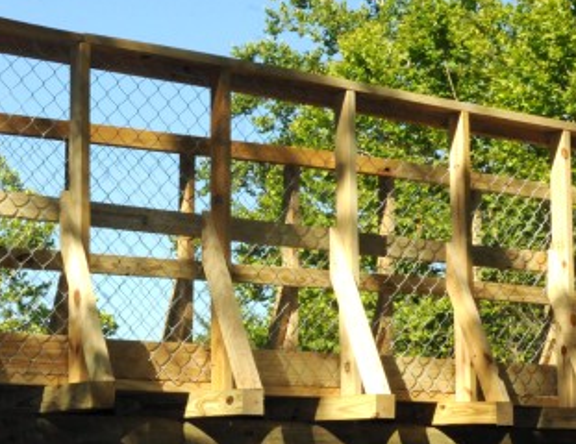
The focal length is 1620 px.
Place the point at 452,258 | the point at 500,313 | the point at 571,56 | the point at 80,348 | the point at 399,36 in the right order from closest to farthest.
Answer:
the point at 80,348, the point at 452,258, the point at 500,313, the point at 571,56, the point at 399,36

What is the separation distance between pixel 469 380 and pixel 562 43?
23.9 meters

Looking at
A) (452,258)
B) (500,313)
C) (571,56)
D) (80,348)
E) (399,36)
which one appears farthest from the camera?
(399,36)

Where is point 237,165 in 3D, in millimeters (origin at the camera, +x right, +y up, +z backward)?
(-1156, 1302, -37555)

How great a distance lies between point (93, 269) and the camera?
858 centimetres

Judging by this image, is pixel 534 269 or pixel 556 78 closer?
pixel 534 269

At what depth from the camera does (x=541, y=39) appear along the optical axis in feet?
110

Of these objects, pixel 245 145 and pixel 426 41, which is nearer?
pixel 245 145

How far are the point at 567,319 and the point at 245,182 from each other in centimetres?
3251

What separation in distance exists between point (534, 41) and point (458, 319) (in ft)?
79.8

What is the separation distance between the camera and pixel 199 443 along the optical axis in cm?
898

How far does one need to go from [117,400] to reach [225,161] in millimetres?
1551

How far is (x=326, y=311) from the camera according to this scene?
2612 centimetres

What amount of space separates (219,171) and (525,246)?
12.4 feet

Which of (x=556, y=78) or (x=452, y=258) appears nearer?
(x=452, y=258)

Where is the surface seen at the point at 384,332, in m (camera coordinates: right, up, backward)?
(0.62, -0.71, -10.43)

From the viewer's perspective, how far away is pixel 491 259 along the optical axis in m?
10.7

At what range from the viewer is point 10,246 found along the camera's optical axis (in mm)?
8373

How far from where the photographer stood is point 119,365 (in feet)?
28.9

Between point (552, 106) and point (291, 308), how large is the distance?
24.1 meters

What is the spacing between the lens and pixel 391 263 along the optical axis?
36.3 ft

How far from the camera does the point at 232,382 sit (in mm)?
8922

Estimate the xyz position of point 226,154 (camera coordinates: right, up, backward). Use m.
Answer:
(-0.35, 0.38, -9.20)
